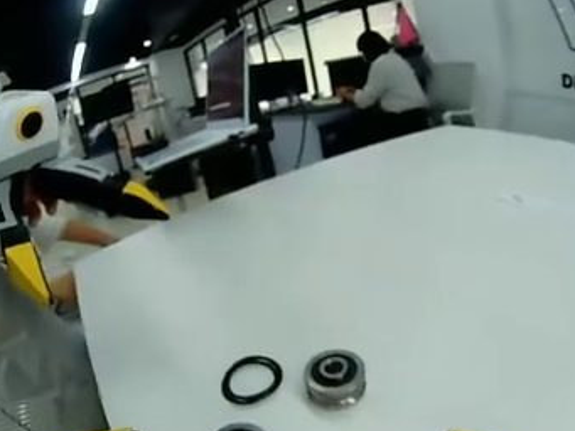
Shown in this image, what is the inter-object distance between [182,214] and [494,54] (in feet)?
6.70

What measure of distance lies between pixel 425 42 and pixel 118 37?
3.46 metres

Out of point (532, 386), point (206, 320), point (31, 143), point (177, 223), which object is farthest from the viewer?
point (177, 223)

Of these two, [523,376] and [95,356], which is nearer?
[523,376]

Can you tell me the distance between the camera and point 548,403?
0.16 metres

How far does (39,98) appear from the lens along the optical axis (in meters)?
0.23

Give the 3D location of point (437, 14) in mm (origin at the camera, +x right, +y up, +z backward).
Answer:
(953, 1344, -1912)

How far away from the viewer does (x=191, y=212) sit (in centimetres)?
65.8

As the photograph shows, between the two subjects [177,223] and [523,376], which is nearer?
[523,376]

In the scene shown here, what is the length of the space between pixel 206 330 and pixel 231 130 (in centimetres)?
56.4

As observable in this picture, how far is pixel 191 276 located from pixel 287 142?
1.79 meters

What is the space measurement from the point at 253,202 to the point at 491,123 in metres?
1.88

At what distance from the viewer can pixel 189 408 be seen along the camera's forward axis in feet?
0.74

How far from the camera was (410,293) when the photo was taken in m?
0.31

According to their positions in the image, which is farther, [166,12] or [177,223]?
[166,12]

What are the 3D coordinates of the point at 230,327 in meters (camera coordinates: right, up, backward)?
(-0.053, -0.102, -0.313)

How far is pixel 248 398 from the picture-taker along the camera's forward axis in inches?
8.92

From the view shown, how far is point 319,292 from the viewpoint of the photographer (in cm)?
34.1

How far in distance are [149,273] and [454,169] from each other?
0.57 m

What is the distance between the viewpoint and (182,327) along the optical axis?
1.064 ft

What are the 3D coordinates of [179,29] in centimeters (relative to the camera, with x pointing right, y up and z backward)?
(-136.6, 243.3, -400.4)

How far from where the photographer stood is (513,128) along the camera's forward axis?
1.03 m

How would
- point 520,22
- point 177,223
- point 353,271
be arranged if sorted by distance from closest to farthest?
point 353,271, point 177,223, point 520,22
